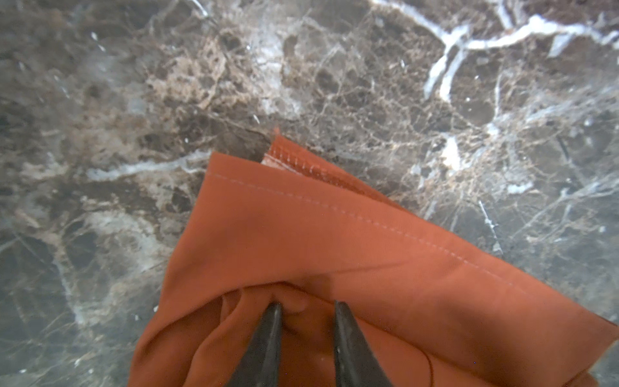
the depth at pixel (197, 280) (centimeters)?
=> 8.5 cm.
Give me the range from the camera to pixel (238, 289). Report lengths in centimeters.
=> 8.7 cm.
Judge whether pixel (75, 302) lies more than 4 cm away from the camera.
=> Yes.
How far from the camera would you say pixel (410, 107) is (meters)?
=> 0.100 m.
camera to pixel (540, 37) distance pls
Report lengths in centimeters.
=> 10.6 cm.
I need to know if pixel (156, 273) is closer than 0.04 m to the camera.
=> No.
